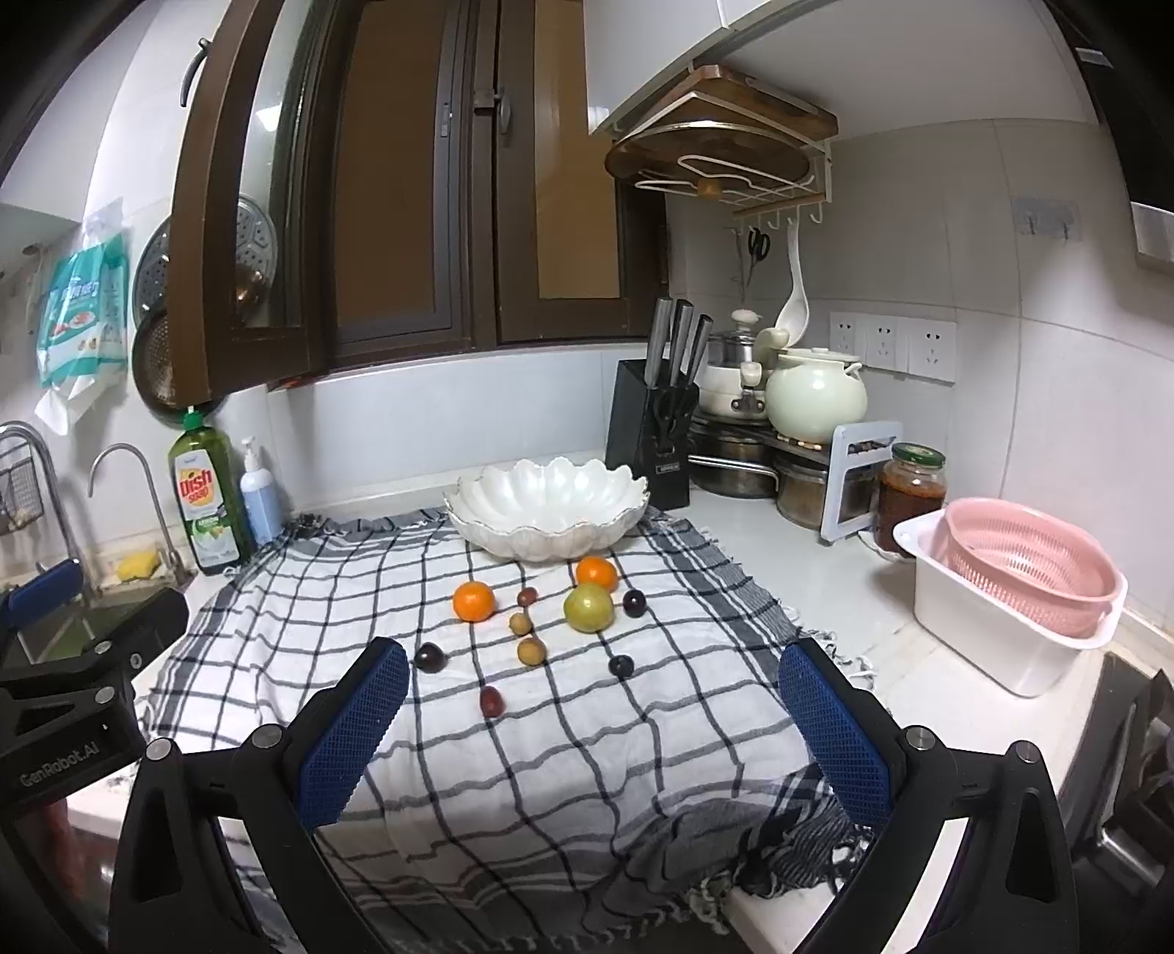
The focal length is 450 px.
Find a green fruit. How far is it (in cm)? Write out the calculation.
Pixel: (588, 607)
Edge pixels: (563, 607), (613, 607)
Size in the image = 613 - 563 = 50 px
Real size ≈ 4.7 cm
Depth = focal length · real size / size in the image = 450 · 4.7 / 50 = 42.3 cm
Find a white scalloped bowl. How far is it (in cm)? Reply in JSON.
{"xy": [527, 511], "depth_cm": 70.1}
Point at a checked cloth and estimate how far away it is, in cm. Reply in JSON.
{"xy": [577, 816], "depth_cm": 25.6}
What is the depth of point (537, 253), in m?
0.736
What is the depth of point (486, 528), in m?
0.510
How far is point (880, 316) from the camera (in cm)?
57.6
